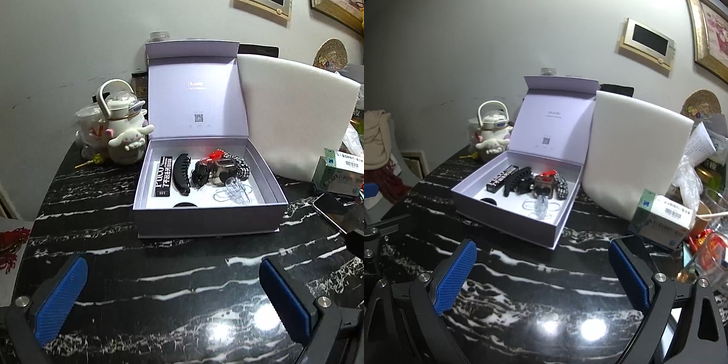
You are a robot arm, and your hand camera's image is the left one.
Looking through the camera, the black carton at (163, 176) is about 39.3cm away.
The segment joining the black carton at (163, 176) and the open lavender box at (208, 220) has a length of 14.5cm.
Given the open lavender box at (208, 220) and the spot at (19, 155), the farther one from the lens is the spot at (19, 155).
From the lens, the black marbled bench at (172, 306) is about 21.4cm away.
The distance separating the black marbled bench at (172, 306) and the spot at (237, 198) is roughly 22.0cm.
